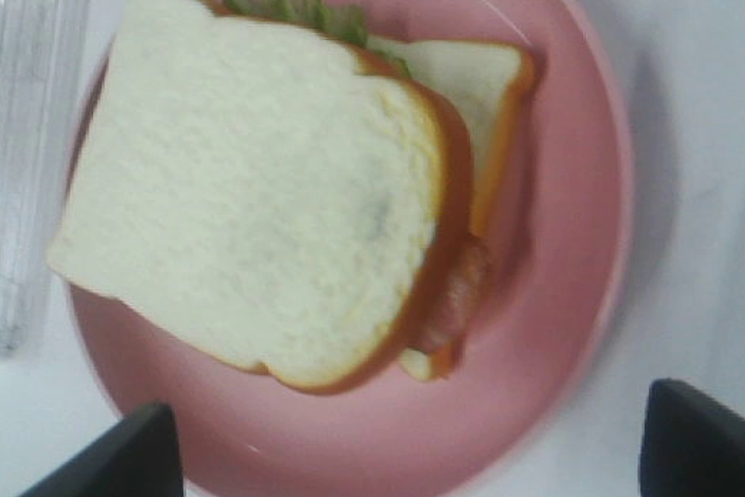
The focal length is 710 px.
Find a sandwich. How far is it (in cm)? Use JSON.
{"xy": [287, 175], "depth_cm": 21.1}
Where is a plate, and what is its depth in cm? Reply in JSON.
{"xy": [378, 449], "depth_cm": 25.2}
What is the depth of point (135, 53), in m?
0.232
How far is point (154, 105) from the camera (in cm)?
22.9
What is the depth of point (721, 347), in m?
0.221
